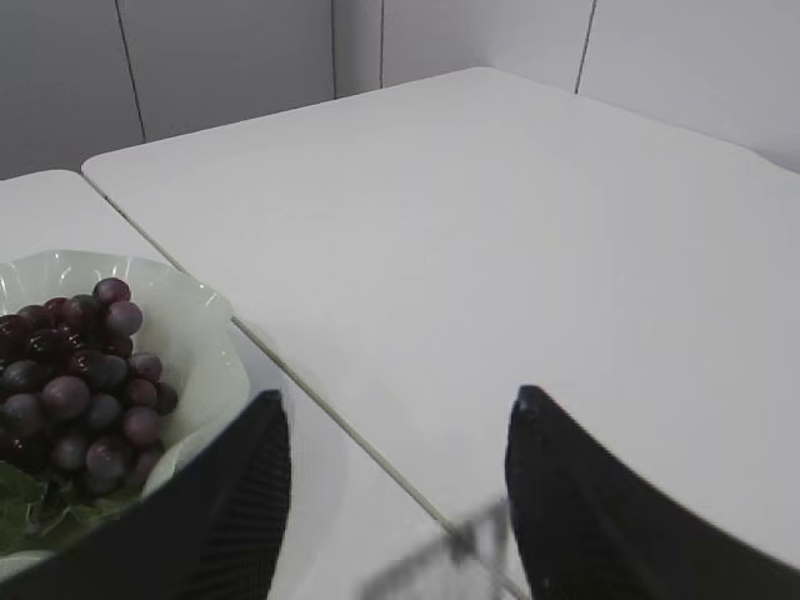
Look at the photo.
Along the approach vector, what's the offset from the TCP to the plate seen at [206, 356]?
7.0 in
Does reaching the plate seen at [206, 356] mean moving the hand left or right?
left
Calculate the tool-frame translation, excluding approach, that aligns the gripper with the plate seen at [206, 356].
left: 3.8 in, then down: 3.8 in
